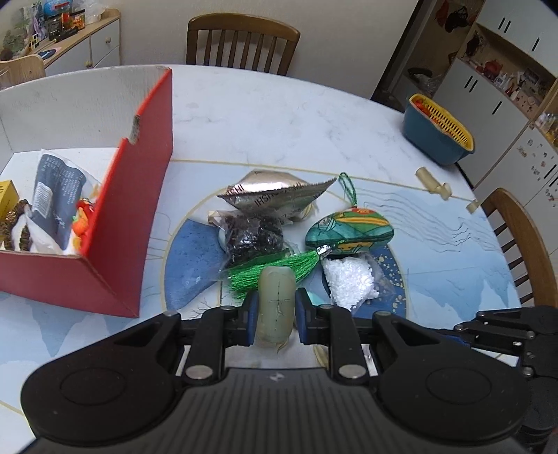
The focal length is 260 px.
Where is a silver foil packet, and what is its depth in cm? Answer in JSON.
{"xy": [264, 191], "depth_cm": 20.7}
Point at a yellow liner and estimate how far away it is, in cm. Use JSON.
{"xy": [448, 123], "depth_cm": 47.9}
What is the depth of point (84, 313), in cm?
16.8
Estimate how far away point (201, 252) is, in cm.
22.9
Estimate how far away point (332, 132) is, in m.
0.399
